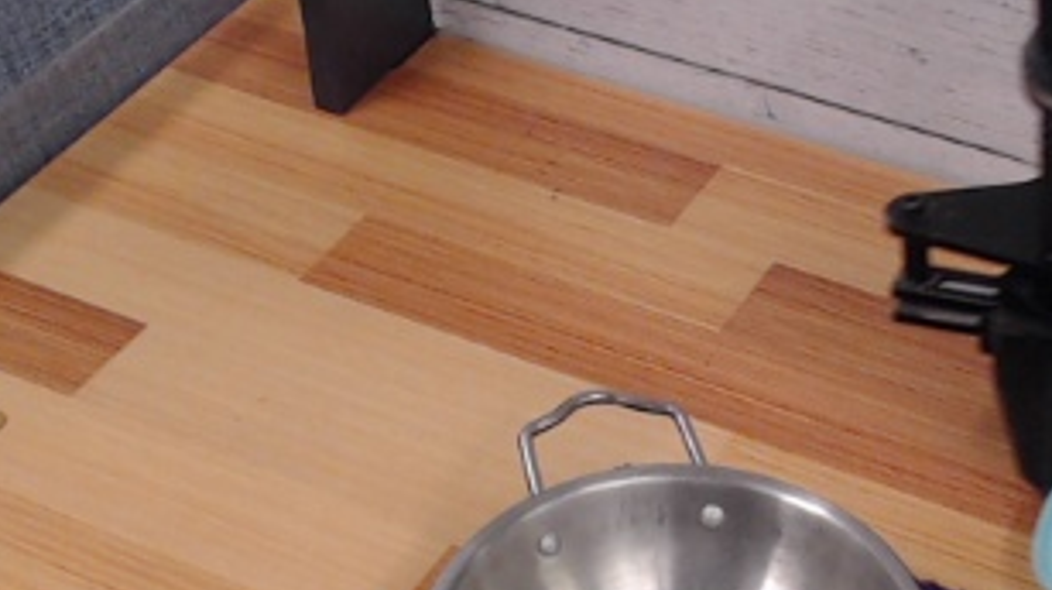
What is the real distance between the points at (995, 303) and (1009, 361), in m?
0.01
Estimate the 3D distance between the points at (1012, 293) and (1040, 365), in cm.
1.6
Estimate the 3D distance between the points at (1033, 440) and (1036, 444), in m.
0.001
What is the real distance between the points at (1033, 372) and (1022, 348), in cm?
0.7
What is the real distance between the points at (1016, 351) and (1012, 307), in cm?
1.0
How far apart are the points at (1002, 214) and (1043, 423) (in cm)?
4.8
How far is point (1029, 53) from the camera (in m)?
0.40
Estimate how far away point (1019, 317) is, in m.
0.44
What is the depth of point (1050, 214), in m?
0.42
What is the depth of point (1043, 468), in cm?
46.8
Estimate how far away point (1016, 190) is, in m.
0.44
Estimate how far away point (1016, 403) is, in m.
0.45
